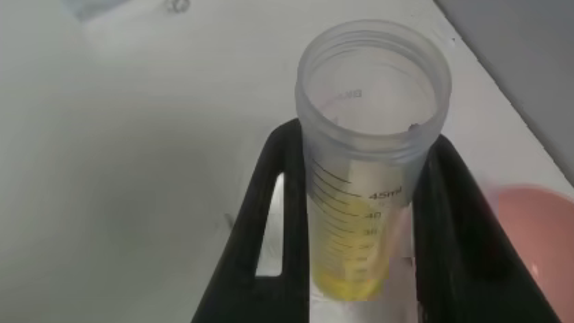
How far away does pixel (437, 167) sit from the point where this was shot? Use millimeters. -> I'd say 103 mm.
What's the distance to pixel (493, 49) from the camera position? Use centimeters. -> The depth is 35.0 cm.
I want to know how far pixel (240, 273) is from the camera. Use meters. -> It's roughly 0.083 m from the lens.
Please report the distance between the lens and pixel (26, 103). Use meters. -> Pixel (26, 103) sits about 0.308 m away.
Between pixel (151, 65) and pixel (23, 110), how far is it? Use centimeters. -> Best guess: 8.7 cm.
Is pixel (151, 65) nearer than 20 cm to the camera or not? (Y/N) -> N
